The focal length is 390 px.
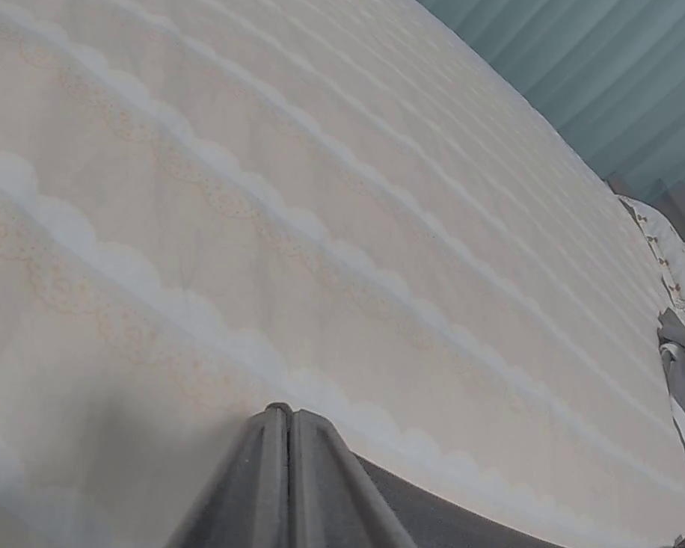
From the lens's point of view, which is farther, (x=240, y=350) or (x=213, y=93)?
(x=213, y=93)

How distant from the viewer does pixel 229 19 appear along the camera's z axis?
0.26 metres

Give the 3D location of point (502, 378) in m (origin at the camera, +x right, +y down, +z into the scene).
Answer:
(0.101, 0.067, 0.239)

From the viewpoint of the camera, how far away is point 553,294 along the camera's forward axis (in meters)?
0.36

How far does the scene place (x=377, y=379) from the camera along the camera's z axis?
0.578ft

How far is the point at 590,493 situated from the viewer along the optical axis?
24.7 cm

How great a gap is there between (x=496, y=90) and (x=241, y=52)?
2.483 feet

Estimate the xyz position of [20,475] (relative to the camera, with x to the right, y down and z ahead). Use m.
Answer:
(-0.084, 0.059, 0.079)

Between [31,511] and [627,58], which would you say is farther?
[627,58]

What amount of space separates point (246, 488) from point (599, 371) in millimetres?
393

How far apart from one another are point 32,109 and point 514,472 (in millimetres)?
302

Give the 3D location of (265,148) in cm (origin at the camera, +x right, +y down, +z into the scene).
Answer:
(-4.2, -6.9, 20.4)

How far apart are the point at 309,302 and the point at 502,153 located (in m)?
0.44

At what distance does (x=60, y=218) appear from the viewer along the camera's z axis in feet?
0.38

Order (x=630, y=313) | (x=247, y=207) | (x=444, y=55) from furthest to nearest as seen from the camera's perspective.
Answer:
(x=444, y=55), (x=630, y=313), (x=247, y=207)

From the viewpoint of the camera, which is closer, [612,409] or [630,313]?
[612,409]

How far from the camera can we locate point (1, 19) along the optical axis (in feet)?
0.41

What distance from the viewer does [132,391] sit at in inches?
4.34

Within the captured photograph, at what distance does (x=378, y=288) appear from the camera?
0.21 meters

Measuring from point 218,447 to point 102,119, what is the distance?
0.474ft

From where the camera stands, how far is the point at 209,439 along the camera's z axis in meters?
0.12

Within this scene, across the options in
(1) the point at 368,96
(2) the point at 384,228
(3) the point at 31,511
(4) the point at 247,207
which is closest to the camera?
(3) the point at 31,511

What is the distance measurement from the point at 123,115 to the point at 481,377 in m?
0.24
